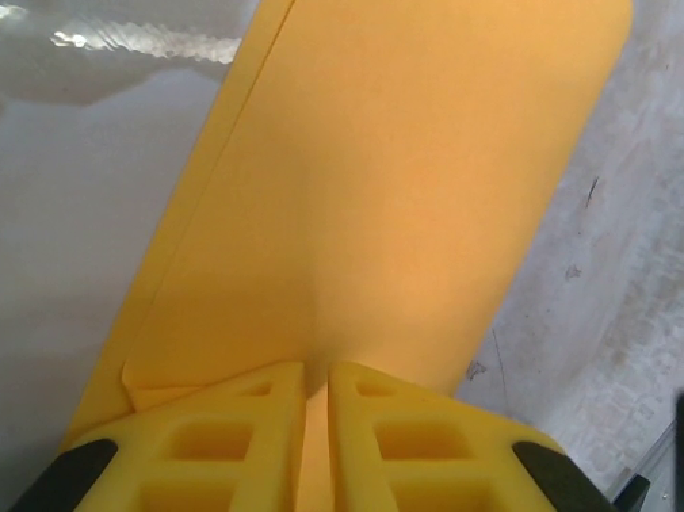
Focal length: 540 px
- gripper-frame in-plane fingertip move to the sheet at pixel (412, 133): 1.7 centimetres to the right and 4.1 centimetres up.
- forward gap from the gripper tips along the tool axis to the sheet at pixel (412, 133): 1.7 centimetres.
